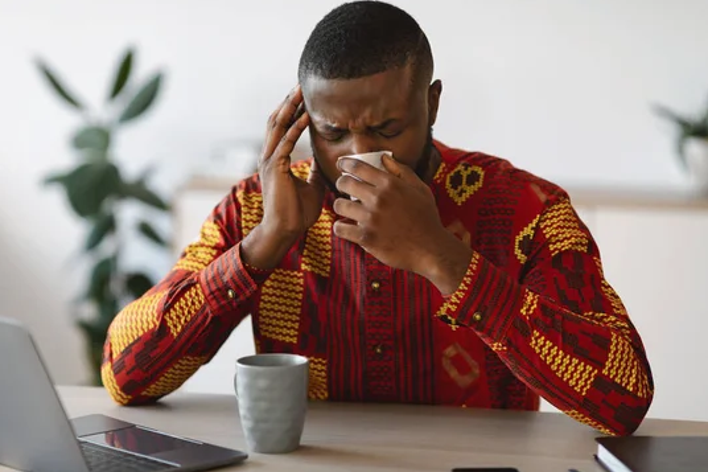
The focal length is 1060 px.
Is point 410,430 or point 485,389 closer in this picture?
point 410,430

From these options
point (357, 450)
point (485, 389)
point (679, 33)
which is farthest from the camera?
point (679, 33)

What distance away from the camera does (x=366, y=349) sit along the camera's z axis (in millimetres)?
1651

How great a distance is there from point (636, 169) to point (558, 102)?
0.30 meters

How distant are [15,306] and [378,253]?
2450 millimetres

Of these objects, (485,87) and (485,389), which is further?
(485,87)

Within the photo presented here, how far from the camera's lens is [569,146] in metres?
3.15

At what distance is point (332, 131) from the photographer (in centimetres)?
149

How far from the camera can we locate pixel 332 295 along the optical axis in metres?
1.67

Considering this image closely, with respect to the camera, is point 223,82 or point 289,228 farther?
point 223,82

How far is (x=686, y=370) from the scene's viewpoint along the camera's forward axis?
2.85 m

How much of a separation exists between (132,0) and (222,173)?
65 cm

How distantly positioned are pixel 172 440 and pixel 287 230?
354mm

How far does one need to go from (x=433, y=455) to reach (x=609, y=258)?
1.72m

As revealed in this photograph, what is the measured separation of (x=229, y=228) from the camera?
1.71 metres

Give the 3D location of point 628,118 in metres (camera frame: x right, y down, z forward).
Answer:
(0.81, -0.35, 3.12)

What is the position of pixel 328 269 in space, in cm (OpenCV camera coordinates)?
(-4, 5, 168)

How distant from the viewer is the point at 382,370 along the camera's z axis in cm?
165

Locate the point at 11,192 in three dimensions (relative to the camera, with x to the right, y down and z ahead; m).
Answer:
(-1.12, -0.14, 3.45)

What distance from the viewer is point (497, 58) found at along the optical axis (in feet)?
10.4

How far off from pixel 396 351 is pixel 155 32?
1.98 m

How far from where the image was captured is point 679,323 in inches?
112

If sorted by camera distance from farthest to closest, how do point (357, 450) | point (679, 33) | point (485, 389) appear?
point (679, 33) > point (485, 389) > point (357, 450)
